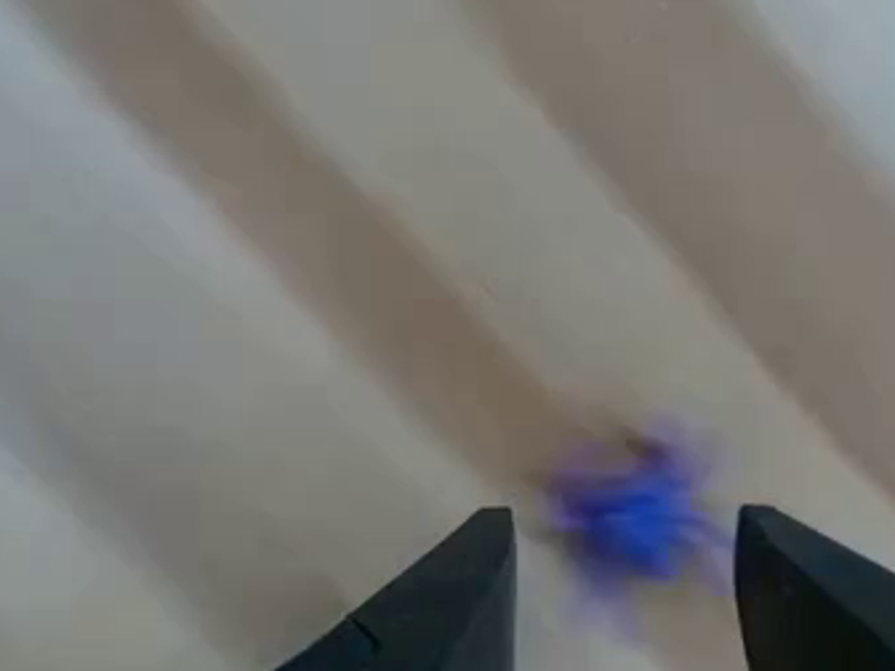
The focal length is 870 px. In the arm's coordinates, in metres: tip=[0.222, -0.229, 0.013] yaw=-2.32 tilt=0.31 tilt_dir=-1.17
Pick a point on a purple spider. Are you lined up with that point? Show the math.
Purple spider: at (637, 531)
Spot straight below the gripper: (604, 502)
Offset right in the picture ≈ 0.006 m
Offset up in the picture ≈ -0.005 m
Picture right, in the arm's axes = (cos(yaw), sin(yaw)) = (cos(-2.32), sin(-2.32)) = (-0.681, -0.732)
Picture up, in the arm's axes = (-sin(yaw), cos(yaw)) = (0.732, -0.681)
Move = offset right × picture right + offset up × picture up = 0.006 × (-0.681, -0.732) + (-0.005) × (0.732, -0.681) = (-0.008, -0.001) m
Target = tip + move = (0.222, -0.229) + (-0.008, -0.001) = (0.214, -0.230) m
Length of the move = √((-0.008)² + (-0.001)²) = 0.008 m
Lined up (within 0.02 m)? 0.008 < 0.02, so yes
